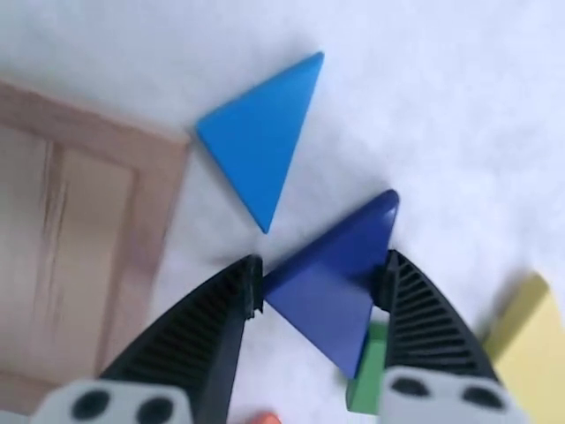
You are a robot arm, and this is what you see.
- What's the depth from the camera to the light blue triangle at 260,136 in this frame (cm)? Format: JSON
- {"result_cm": 9.5}
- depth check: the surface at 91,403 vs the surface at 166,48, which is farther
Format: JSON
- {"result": "surface at 166,48"}
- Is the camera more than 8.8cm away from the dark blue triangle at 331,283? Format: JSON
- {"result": true}
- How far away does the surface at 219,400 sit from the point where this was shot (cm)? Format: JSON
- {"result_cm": 8.9}
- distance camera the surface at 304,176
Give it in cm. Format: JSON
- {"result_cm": 10.9}
